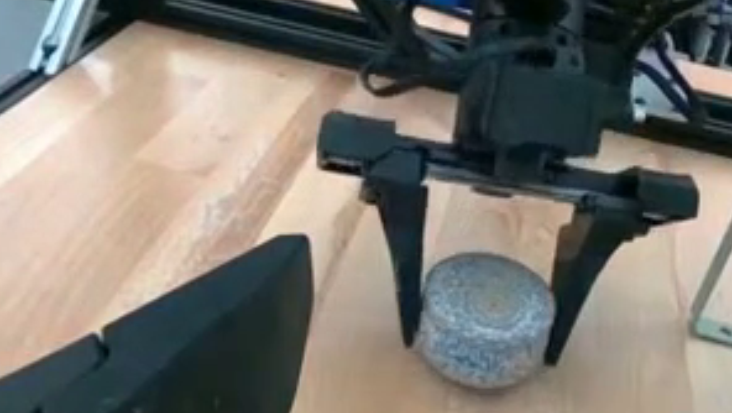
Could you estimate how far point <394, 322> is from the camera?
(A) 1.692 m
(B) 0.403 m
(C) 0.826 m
B
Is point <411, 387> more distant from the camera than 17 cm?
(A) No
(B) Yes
B
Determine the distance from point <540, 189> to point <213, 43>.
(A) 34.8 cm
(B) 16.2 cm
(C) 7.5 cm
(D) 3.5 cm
A
